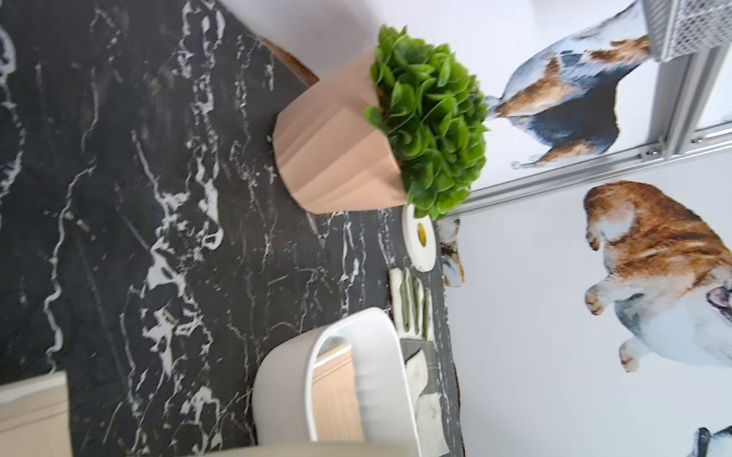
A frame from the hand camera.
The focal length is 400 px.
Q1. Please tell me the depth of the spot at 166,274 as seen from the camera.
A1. 26.1 centimeters

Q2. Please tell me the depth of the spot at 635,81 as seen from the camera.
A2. 55.9 centimeters

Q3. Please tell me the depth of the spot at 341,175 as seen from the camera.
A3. 34.9 centimeters

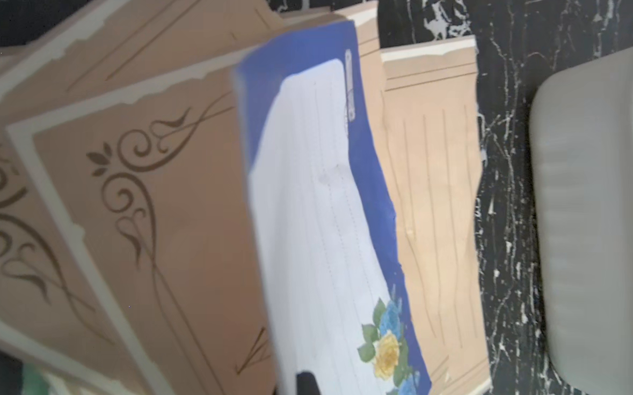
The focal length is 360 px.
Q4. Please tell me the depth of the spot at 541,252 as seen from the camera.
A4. 26.7 centimeters

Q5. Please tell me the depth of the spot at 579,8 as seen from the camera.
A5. 31.9 centimeters

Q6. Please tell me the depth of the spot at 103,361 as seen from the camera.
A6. 9.7 centimeters

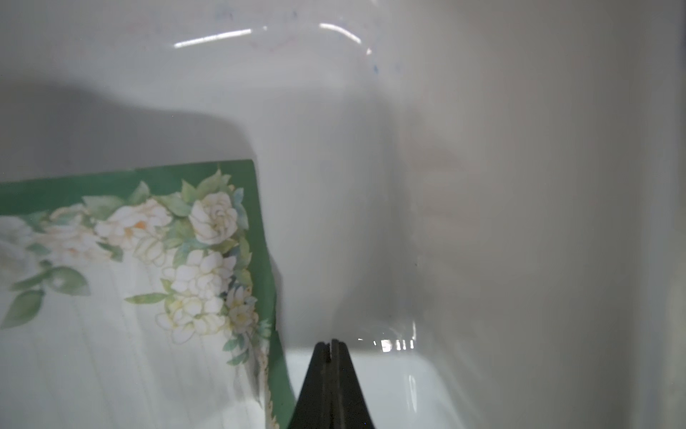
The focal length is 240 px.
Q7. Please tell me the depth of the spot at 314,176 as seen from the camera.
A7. 8.7 centimeters

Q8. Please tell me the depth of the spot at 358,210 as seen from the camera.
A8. 9.2 centimeters

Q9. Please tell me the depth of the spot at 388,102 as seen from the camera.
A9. 8.3 centimeters

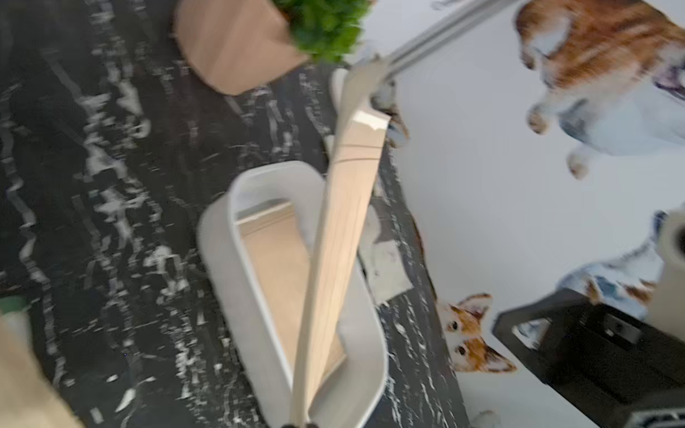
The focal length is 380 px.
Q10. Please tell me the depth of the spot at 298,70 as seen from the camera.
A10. 57.8 centimeters

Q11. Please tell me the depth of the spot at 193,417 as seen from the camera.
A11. 27.6 centimeters

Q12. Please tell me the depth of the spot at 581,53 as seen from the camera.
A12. 69.4 centimeters

